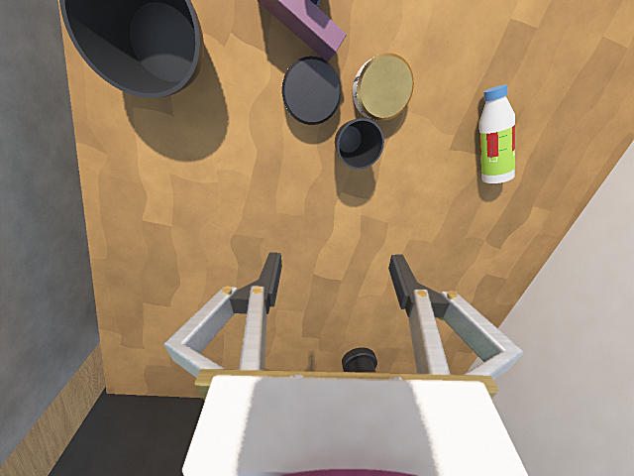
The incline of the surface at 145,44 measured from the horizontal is 0 deg.
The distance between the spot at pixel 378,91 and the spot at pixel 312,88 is 96 millimeters.
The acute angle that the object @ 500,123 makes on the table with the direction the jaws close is 69 deg.
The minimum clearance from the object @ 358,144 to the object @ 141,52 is 186 millimeters.
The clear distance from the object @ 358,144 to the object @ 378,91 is 12 millimeters.
